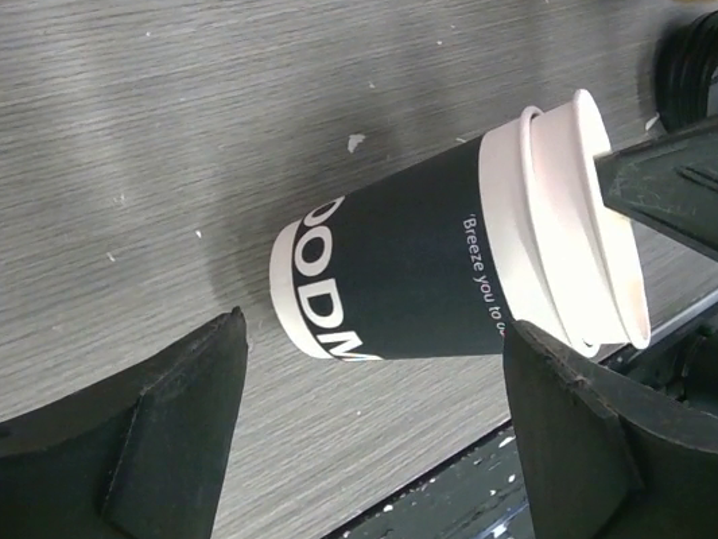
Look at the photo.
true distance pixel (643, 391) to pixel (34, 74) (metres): 0.213
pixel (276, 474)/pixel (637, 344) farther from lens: pixel (276, 474)
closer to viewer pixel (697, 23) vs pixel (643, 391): pixel (643, 391)
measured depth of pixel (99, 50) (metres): 0.212
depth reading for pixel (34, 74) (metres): 0.204
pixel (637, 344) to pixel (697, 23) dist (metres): 0.281
